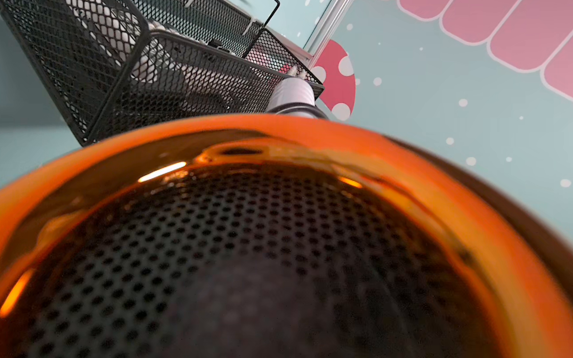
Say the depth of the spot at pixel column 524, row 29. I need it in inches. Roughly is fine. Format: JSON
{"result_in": 25}
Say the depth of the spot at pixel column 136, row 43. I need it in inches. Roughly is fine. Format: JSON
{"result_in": 5}
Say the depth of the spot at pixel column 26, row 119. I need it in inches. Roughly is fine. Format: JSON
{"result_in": 11}
